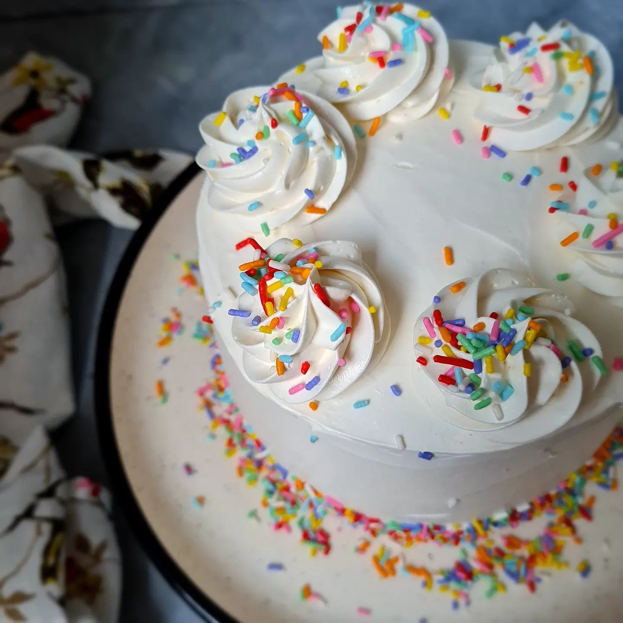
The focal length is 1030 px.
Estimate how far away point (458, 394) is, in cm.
28.0
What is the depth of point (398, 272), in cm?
30.8
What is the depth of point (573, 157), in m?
0.330
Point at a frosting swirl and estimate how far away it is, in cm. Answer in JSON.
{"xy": [507, 351], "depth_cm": 28.1}
